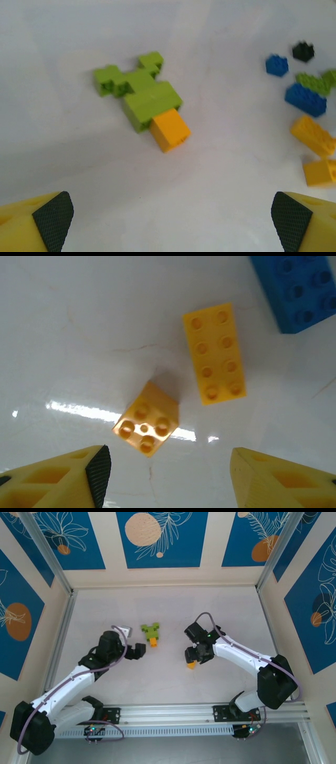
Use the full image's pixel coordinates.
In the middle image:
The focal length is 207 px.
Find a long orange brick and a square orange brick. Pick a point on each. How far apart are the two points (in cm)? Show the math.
Long orange brick: at (214, 353), depth ~ 13.6 cm
Square orange brick: at (146, 426), depth ~ 12.9 cm
Difference across the image ~ 6.4 cm
Depth difference = 13.6 - 12.9 = 0.7 cm
Straight-line distance = sqrt(difference across the image**2 + depth difference**2) = sqrt(6.4**2 + 0.7**2) = 6.4 cm
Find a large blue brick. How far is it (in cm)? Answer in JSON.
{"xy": [299, 290], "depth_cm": 12.3}
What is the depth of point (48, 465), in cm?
7.2
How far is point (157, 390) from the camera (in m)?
0.156
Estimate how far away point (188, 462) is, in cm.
17.7
